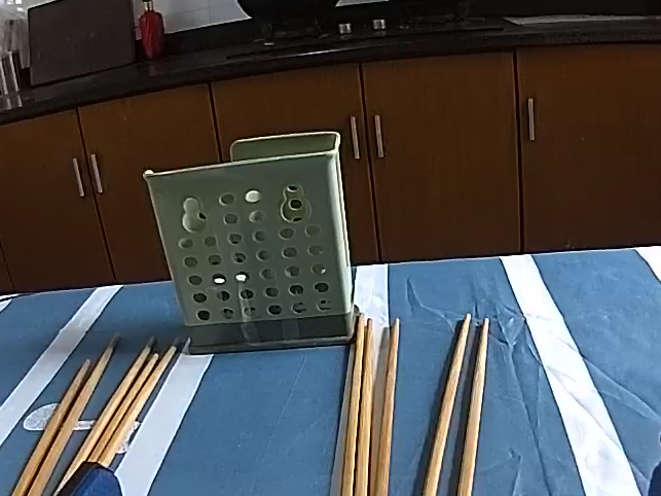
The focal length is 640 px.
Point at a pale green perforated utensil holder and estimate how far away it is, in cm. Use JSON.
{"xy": [254, 233], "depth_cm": 42.8}
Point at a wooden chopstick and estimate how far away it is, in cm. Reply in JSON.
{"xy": [453, 373], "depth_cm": 40.7}
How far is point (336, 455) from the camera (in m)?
0.351
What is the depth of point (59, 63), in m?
1.918
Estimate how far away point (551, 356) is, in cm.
42.5
